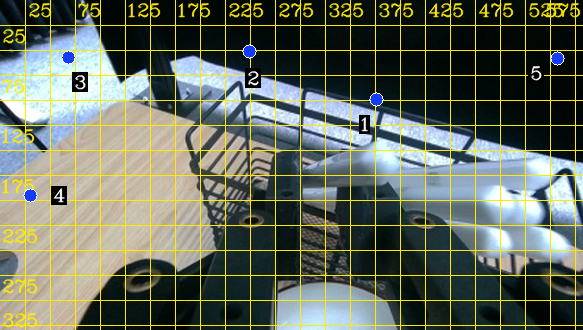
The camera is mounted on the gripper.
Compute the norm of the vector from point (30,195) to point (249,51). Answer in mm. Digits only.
1088
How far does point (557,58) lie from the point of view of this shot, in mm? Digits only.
860
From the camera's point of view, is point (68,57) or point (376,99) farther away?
point (68,57)
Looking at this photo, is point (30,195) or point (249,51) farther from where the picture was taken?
point (249,51)
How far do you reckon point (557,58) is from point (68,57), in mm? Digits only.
2210
